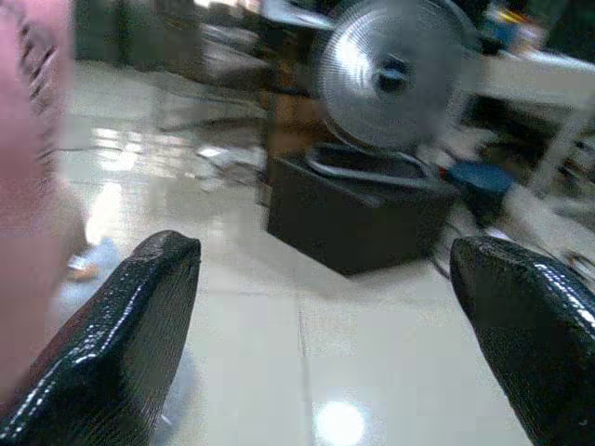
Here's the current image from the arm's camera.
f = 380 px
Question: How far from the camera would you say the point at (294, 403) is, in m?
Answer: 0.861 m.

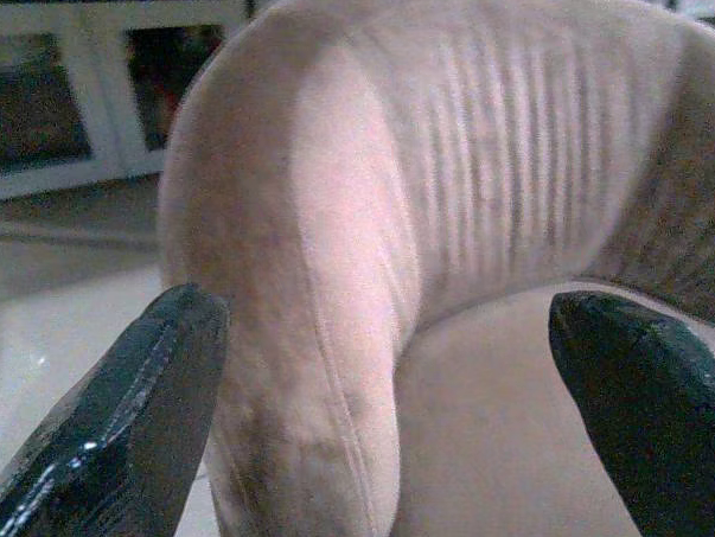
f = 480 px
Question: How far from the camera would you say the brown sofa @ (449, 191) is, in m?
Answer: 0.532 m.

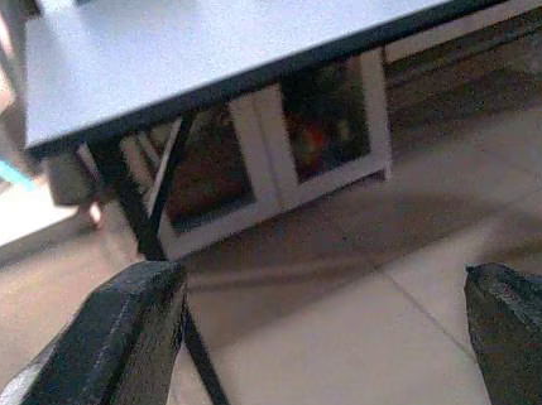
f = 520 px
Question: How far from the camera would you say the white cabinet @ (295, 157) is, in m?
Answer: 1.332 m.

